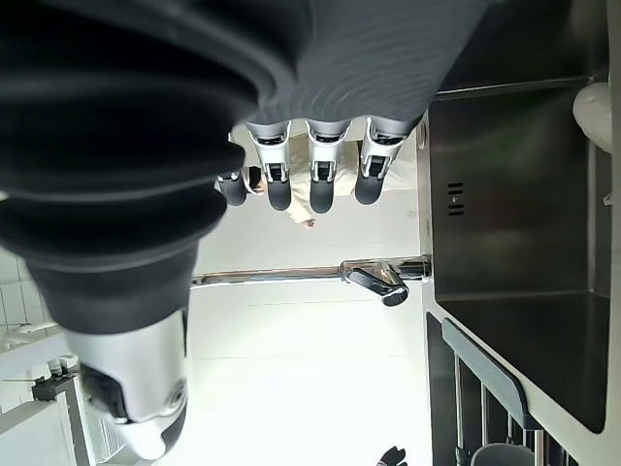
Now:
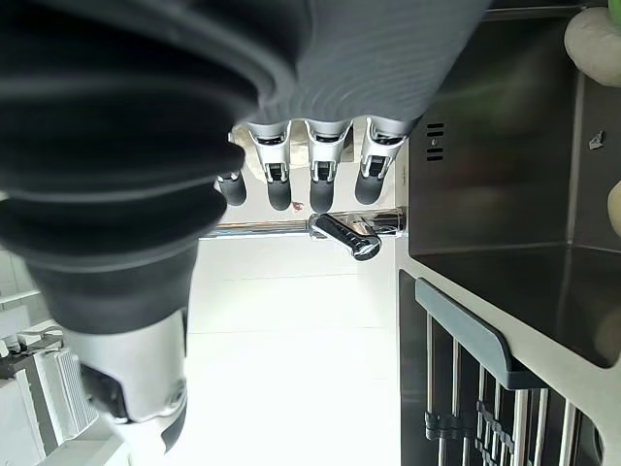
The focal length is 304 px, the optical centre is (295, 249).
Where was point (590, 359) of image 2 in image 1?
[582, 421]
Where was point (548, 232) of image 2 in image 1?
[569, 280]
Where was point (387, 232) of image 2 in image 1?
[413, 278]
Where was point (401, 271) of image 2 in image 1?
[428, 314]
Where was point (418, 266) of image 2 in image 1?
[444, 311]
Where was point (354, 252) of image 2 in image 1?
[383, 299]
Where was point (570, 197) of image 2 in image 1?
[588, 247]
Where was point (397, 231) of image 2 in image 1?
[423, 277]
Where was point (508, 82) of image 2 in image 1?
[522, 145]
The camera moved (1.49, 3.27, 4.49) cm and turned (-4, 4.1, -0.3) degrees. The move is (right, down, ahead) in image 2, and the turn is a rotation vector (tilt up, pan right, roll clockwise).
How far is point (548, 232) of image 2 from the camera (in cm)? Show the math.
Same point in image 1: (569, 280)
Lens distortion: small
With the camera's turn undone = (569, 280) rotated by (4, -4.1, 0.3) degrees = (531, 259)
Shift in y = 259 - 232 = 27 px
Pixels from centre = 259 - 249 = 10 px
Depth = (focal length * move down - pixels from centre * move ahead) / shift = (304 * 3.27 - 10 * 4.49) / 27 = (994.08 - 44.9) / 27 = 949.18 / 27 = 35.2 cm
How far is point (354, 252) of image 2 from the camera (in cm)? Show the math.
Same point in image 1: (383, 299)
Lens distortion: small
With the camera's turn undone = (383, 299) rotated by (4, -4.1, 0.3) degrees = (359, 277)
Shift in y = 277 - 252 = 25 px
Pixels from centre = 277 - 249 = 28 px
Depth = (focal length * move down - pixels from centre * move ahead) / shift = (304 * 3.27 - 28 * 4.49) / 25 = (994.08 - 125.72) / 25 = 868.36 / 25 = 34.7 cm
